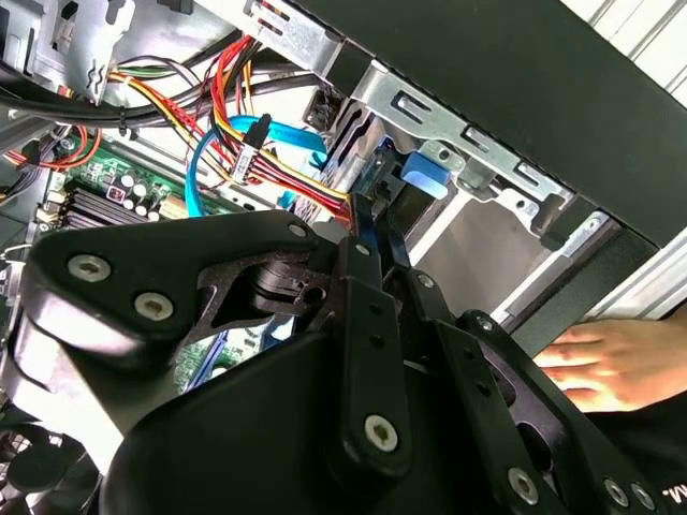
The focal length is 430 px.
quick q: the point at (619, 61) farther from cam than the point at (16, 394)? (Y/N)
Y
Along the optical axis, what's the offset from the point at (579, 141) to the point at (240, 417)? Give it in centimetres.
-6.2 cm
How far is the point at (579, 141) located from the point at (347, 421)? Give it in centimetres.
11.2 cm
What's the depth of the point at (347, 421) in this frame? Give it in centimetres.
6.4 cm
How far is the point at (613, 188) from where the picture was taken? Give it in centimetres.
13.6 cm
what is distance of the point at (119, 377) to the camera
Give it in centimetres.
6.9 cm
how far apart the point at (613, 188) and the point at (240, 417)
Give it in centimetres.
13.3 cm
